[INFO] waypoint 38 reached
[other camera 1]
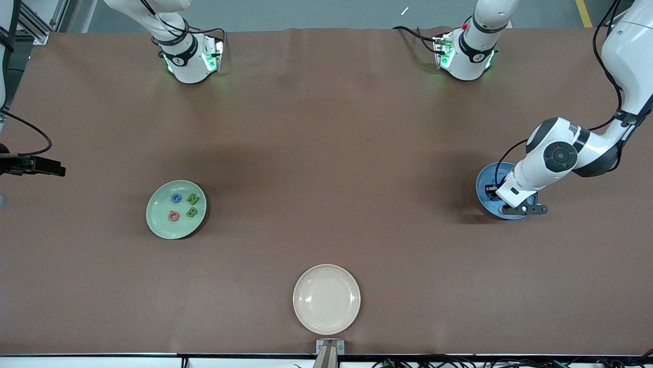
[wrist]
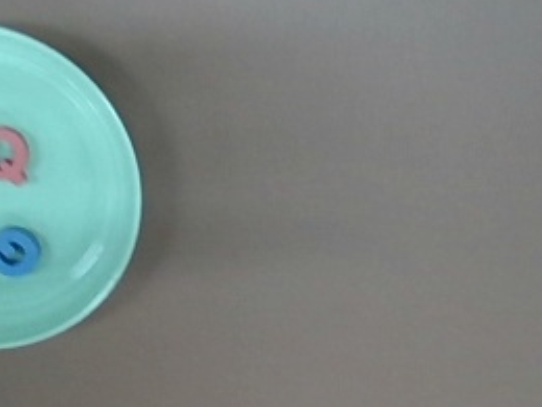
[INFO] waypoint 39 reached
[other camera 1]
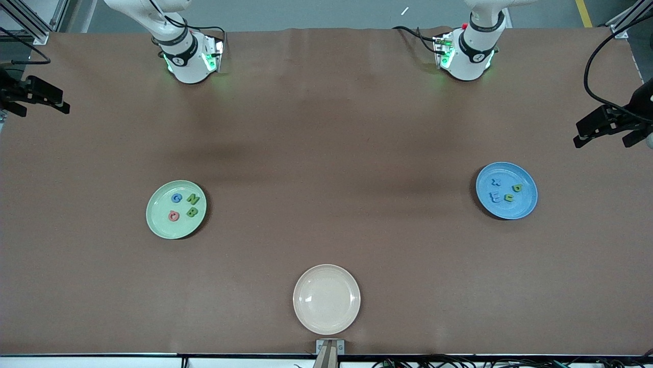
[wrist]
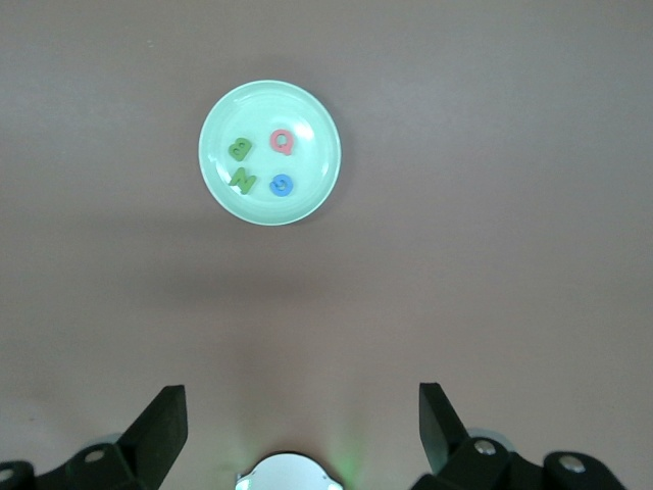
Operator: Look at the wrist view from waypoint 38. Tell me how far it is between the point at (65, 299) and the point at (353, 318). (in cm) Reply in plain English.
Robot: 18.8 cm
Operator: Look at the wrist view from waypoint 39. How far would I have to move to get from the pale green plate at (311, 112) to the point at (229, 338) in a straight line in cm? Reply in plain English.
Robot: It's about 37.6 cm.
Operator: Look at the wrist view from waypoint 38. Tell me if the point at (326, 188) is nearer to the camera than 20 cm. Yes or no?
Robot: no
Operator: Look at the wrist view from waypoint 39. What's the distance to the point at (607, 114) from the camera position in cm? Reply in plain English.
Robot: About 54.6 cm from the camera.
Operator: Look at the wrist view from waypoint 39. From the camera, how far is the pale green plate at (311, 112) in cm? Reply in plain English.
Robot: Somewhere near 55.2 cm.
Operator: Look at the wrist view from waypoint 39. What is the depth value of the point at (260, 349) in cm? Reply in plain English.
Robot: It's roughly 64.4 cm from the lens.
